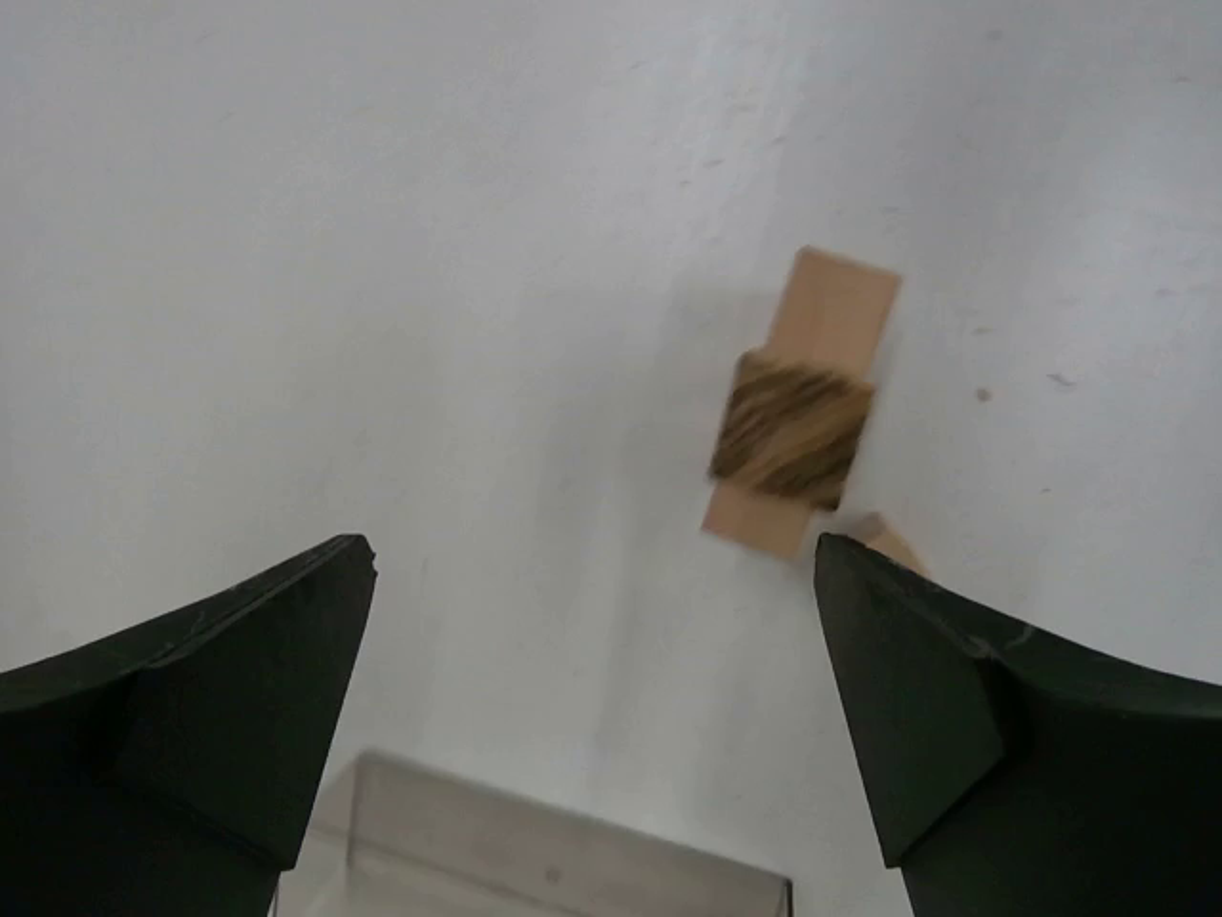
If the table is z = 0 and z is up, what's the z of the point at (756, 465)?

Approximately 14.6 centimeters.

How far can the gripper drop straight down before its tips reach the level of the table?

Approximately 17.6 centimeters.

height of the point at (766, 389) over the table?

Approximately 14.8 centimeters.

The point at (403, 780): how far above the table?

Approximately 0.0 centimeters.

